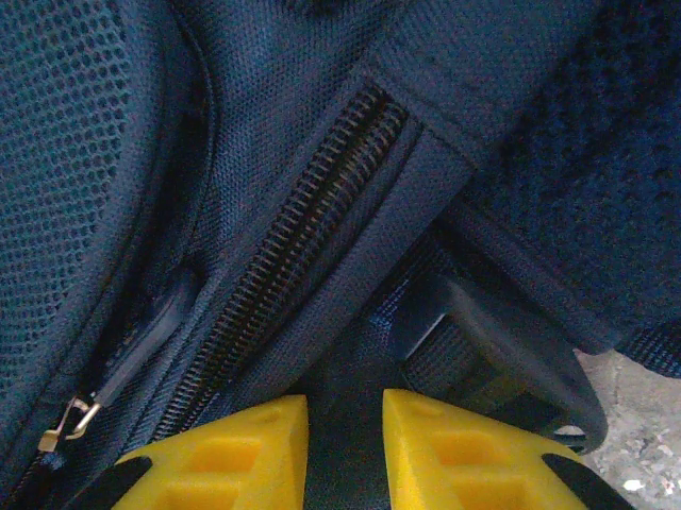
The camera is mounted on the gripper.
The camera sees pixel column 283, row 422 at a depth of 7.5 centimetres.
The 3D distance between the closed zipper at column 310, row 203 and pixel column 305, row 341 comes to 2.5 centimetres.
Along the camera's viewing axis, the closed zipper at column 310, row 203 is 6.9 centimetres out.
